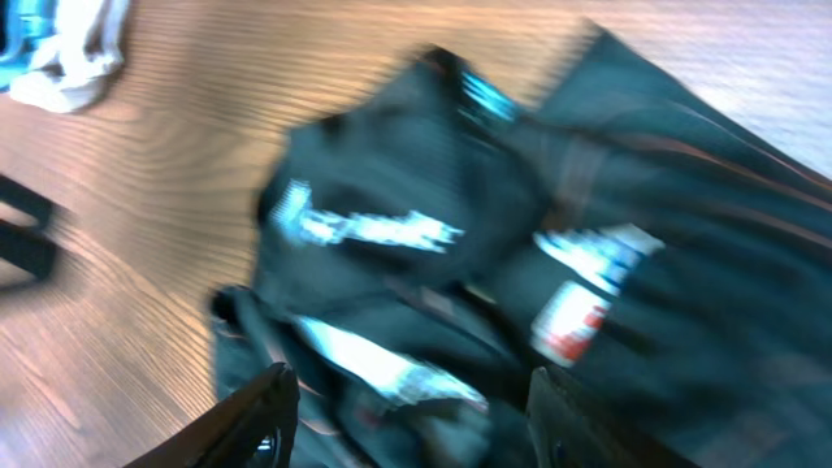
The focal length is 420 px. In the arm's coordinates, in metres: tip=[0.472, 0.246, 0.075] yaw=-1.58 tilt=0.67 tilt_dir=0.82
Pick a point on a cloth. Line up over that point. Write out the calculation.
Cloth: pixel (76, 57)
Spot straight below the gripper: (497, 334)
Gap right in the image ~ -0.336 m
Gap up in the image ~ 0.169 m
Image right, in the arm's axes = (cos(yaw), sin(yaw)) = (cos(-1.58), sin(-1.58)) = (-0.009, -1.000)
Image up, in the arm's axes = (-sin(yaw), cos(yaw)) = (1.000, -0.009)
Move = gap right * image right + gap up * image up = -0.336 * (-0.009, -1.000) + 0.169 * (1.000, -0.009) = (0.172, 0.334) m
Target = tip + move = (0.472, 0.246) + (0.172, 0.334) = (0.644, 0.580) m
Distance to move = sqrt(0.172**2 + 0.334**2) = 0.376 m
Already lined up (within 0.02 m)? 0.376 >= 0.02, so no
